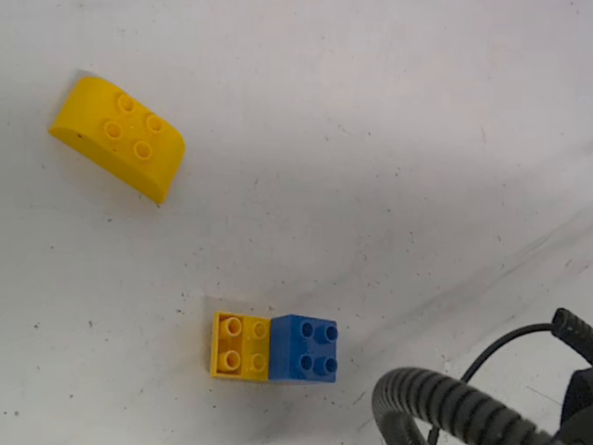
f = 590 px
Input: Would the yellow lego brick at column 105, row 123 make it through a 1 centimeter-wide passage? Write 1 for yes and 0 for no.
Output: 0
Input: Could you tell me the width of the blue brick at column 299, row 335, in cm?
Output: The width of the blue brick at column 299, row 335 is 3.7 centimeters.
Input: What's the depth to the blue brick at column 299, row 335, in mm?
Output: The z-distance from the camera to the blue brick at column 299, row 335 is 307 millimeters.
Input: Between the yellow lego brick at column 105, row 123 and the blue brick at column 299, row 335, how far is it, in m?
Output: The Euclidean distance from the blue brick at column 299, row 335 to the yellow lego brick at column 105, row 123 measures 0.137 meters.
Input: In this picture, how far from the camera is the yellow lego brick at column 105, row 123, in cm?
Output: Measured from the camera, the yellow lego brick at column 105, row 123 is 28.6 centimeters away.
